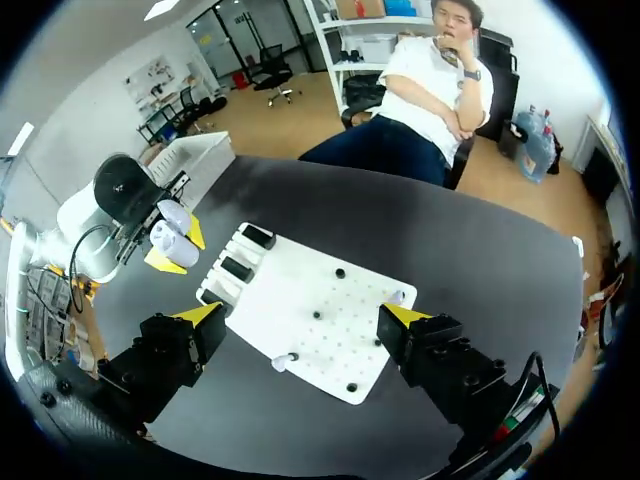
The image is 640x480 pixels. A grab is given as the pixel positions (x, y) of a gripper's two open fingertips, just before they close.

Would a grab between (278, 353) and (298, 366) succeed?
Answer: Yes

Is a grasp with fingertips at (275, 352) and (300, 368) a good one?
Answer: Yes

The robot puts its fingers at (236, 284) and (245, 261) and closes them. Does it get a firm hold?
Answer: Yes

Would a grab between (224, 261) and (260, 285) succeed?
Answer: Yes

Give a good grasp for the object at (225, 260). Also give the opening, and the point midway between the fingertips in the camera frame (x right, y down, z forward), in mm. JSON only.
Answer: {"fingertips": [[234, 284], [247, 260]], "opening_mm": 42, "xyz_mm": [-101, 59, 304]}

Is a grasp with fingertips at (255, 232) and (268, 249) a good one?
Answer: No

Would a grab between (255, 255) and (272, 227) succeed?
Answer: Yes

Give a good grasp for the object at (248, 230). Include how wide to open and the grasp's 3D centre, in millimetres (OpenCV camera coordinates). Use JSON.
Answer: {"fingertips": [[254, 251], [268, 229]], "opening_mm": 43, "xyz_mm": [-72, 11, 325]}

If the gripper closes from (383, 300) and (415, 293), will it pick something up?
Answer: Yes

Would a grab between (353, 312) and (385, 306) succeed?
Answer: No

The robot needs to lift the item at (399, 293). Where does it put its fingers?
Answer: [[384, 297], [414, 295]]

